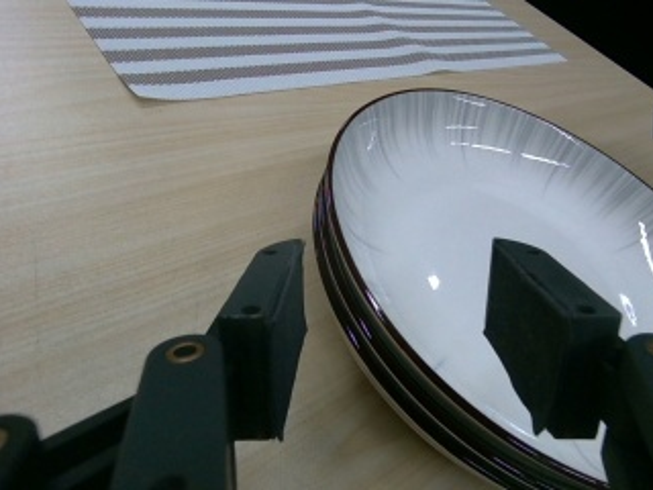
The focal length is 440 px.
does pixel [296, 386] exceed 300 millimeters in distance from the camera
=> Nope.
What distance separates pixel [335, 282] from the camera? Measure in millimeters. Number only.
=> 128
Which has the larger distance to the camera, pixel [370, 131] or pixel [305, 384]?
=> pixel [370, 131]
Need depth of pixel [584, 352] from the camera. Measure in millimeters. Number only.
=> 67
Which sits closer to the camera, pixel [135, 109] or pixel [631, 425], in this frame?
=> pixel [631, 425]
